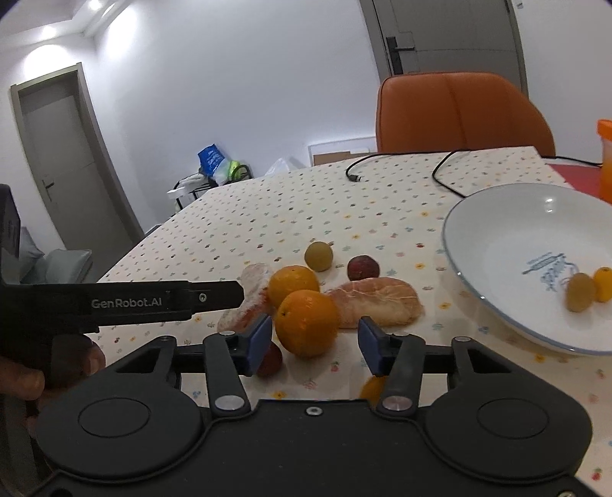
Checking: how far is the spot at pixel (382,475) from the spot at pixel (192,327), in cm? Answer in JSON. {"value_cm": 22.5}
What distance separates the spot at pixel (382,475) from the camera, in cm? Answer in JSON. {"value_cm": 3.7}
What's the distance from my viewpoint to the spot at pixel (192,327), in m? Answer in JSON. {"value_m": 0.226}
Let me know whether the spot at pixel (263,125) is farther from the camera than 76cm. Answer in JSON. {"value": true}
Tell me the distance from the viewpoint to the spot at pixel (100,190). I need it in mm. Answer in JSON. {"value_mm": 2058}
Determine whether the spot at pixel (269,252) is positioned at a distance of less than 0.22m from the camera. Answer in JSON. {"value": false}
